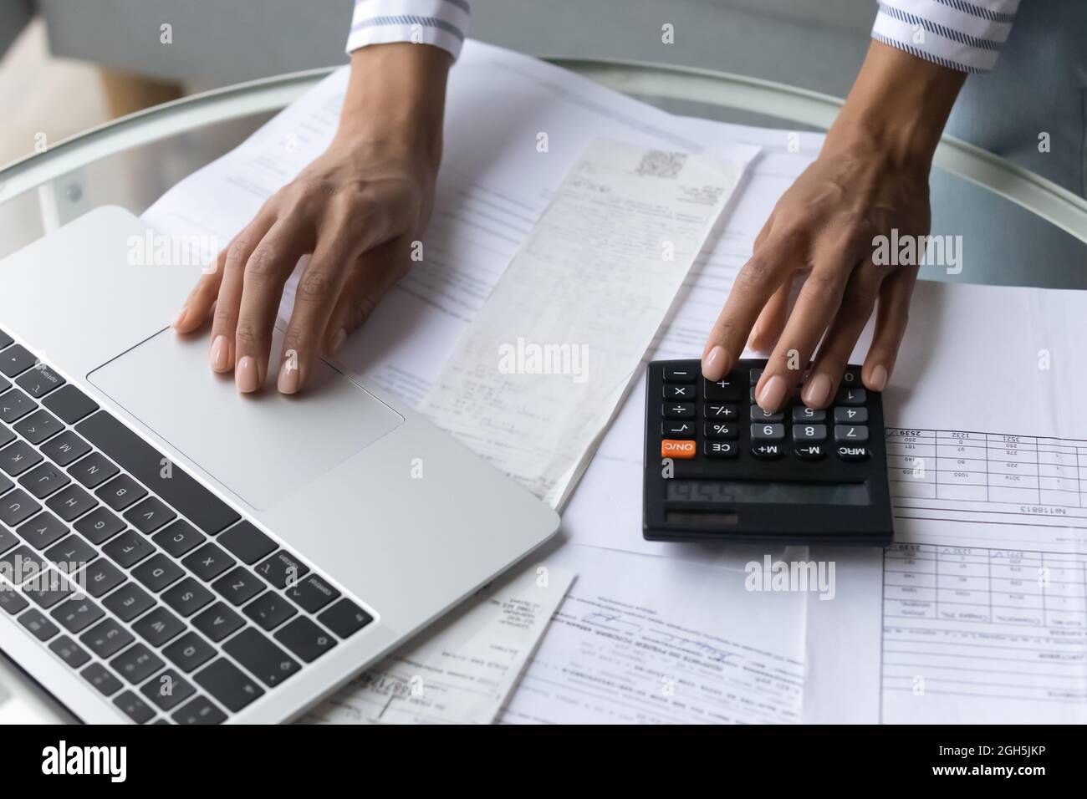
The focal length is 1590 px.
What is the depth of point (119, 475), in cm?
79.2
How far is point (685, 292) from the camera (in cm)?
90.9
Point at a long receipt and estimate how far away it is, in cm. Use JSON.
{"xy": [580, 311], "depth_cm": 89.8}
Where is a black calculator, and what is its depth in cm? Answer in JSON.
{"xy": [762, 461], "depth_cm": 79.2}
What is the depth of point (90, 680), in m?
0.719
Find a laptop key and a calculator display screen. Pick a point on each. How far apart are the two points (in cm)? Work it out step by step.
Laptop key: at (153, 473), depth ~ 79.5 cm
Calculator display screen: at (765, 492), depth ~ 78.2 cm
Difference in the image plane ~ 30.4 cm
Depth difference = 79.5 - 78.2 = 1.3 cm
Straight-line distance = sqrt(difference in the image plane**2 + depth difference**2) = sqrt(30.4**2 + 1.3**2) = 30.4 cm
